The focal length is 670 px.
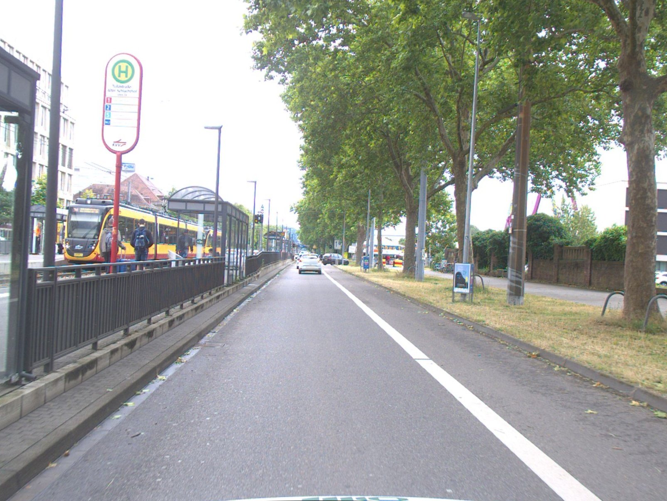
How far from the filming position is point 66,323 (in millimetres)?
6733

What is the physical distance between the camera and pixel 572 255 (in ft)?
132

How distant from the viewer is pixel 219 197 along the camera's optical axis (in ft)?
71.3

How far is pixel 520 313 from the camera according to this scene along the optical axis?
17.8 m

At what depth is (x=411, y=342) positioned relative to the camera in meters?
12.1

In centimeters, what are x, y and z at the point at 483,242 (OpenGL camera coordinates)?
(1323, 69, -5958)

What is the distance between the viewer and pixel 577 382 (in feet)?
27.9

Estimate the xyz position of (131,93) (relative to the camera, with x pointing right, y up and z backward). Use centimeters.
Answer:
(-289, 214, -955)

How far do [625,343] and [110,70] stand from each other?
9466 mm

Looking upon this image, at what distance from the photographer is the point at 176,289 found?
1259cm

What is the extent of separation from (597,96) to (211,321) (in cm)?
1630

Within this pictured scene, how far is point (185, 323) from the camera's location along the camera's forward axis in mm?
12819

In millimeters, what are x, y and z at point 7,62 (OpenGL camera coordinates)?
(-2496, 1369, -5089)

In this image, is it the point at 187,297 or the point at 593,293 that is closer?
the point at 187,297

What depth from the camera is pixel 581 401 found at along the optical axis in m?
7.38

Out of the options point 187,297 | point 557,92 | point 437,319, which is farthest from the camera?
point 557,92

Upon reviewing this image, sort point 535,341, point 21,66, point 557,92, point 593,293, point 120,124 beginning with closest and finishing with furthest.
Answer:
point 21,66
point 120,124
point 535,341
point 557,92
point 593,293

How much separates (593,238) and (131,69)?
32557 mm

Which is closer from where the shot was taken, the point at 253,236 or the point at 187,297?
the point at 187,297

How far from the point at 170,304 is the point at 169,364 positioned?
3.28 meters

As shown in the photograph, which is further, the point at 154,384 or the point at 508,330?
the point at 508,330

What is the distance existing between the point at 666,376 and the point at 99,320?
684 centimetres

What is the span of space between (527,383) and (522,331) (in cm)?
477
